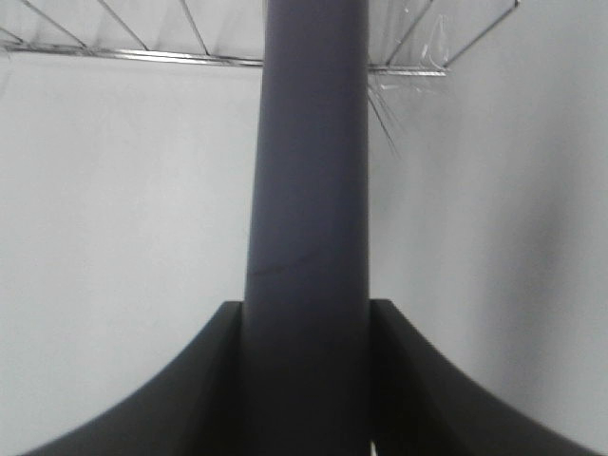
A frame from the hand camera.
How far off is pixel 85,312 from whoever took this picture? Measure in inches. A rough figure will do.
Approximately 12 inches.
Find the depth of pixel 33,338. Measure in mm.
Approximately 306 millimetres.
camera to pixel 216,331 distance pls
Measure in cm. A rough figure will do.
Approximately 10 centimetres.
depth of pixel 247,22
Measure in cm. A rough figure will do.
Approximately 29 centimetres.
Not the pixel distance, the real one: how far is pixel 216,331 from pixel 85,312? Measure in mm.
Approximately 244 millimetres.
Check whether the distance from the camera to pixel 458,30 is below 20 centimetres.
No.
